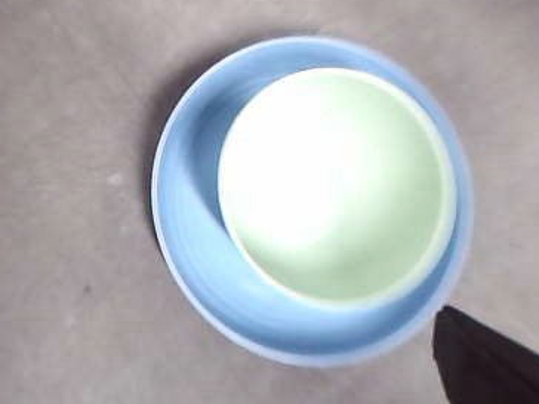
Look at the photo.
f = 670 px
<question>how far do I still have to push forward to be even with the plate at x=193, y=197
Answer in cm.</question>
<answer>28.1 cm</answer>
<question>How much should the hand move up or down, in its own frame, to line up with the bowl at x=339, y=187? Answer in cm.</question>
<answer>9.3 cm down</answer>
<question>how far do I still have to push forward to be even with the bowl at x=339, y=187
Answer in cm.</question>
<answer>29.9 cm</answer>
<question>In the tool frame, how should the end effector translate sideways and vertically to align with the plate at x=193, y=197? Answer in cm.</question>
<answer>0.2 cm right, 9.3 cm down</answer>
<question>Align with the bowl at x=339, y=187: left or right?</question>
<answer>right</answer>
